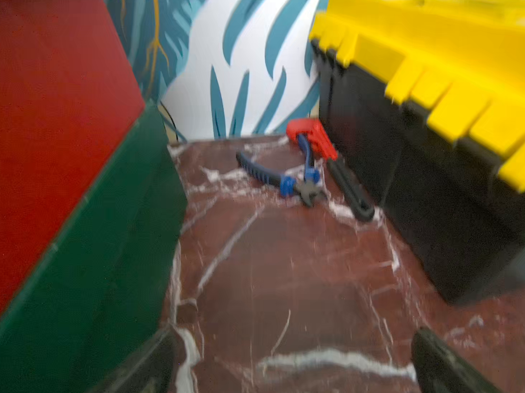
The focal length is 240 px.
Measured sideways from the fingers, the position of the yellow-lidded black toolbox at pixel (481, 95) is 10 cm to the right.
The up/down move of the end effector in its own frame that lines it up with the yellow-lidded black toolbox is 8 cm up.
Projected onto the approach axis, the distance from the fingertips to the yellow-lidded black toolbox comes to 8 cm.
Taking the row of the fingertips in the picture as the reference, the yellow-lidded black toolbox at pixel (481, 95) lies above it.
